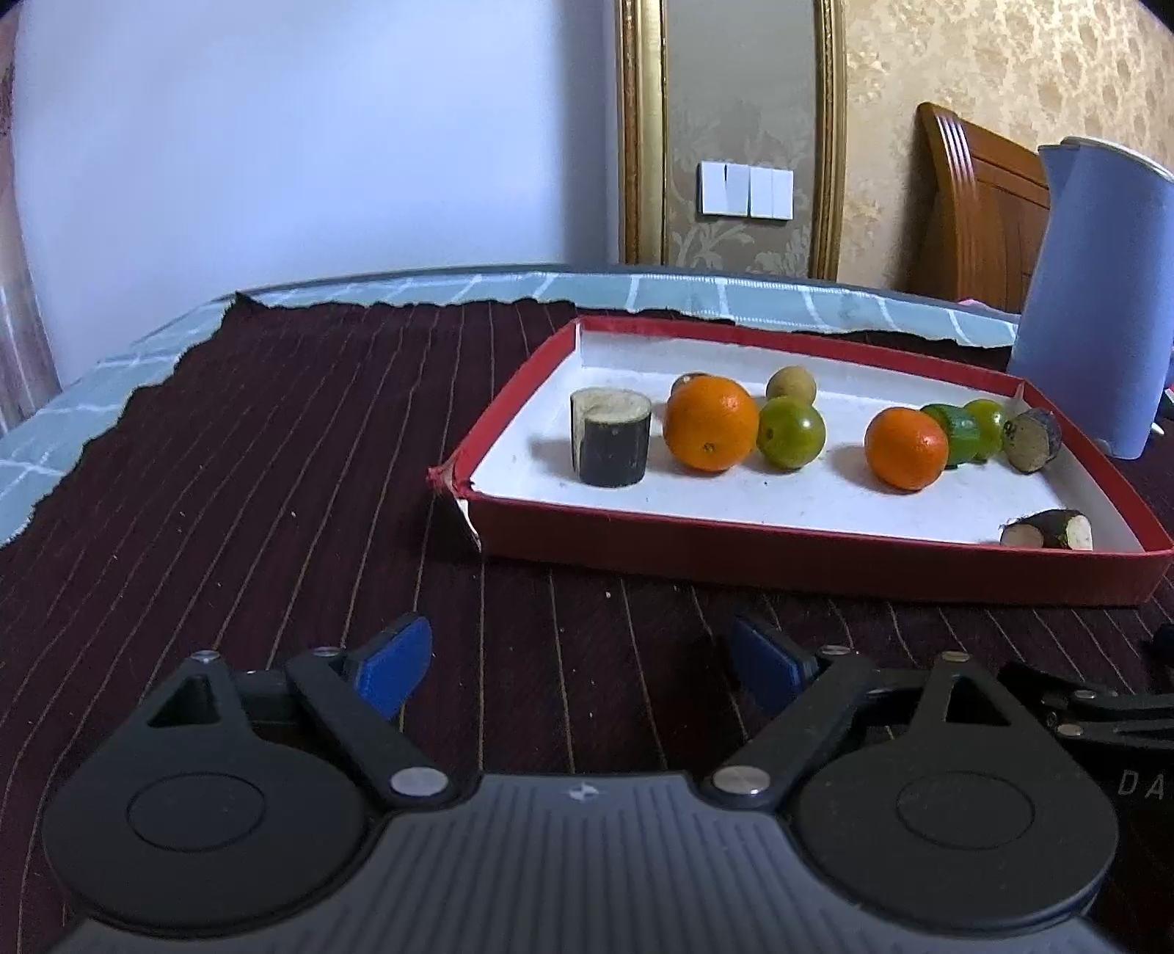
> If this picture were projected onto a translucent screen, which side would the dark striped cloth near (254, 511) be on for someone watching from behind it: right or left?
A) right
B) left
A
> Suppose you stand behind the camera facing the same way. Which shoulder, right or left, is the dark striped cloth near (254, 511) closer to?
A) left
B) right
A
